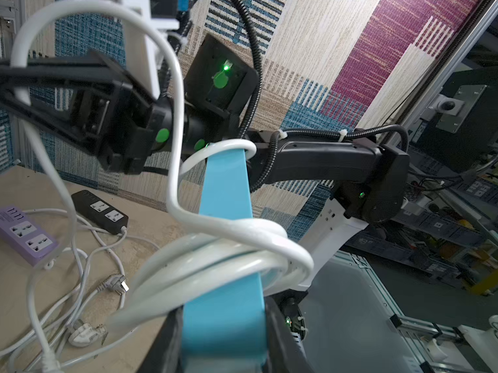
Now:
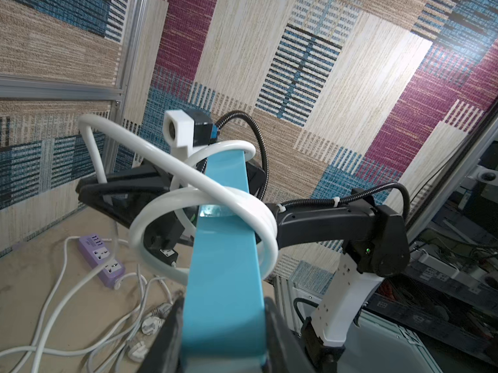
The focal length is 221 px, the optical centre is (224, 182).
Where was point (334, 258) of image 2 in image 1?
[296, 202]
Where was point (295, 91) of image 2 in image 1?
[253, 5]
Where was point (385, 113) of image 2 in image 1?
[356, 35]
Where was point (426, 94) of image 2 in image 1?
[401, 9]
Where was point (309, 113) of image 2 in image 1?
[271, 36]
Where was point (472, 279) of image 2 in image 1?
[418, 207]
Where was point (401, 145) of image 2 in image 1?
[368, 74]
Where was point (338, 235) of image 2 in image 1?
moved
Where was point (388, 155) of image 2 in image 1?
[355, 87]
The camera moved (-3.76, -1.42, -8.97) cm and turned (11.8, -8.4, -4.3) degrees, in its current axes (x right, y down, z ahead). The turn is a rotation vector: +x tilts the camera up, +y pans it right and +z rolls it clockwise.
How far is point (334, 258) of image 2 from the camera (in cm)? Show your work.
Match in image 1: (296, 202)
Lens distortion: small
Corrected for the turn = (296, 202) rotated by (-11.8, 8.4, 4.3) degrees = (335, 260)
Shift in y = 260 - 258 = 2 px, too small to triangulate
Estimated depth ≈ 79.2 cm
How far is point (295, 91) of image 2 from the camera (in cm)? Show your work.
Match in image 1: (253, 5)
Lens distortion: small, but non-square pixels can throw off triangulation
Estimated depth ≈ 64.5 cm
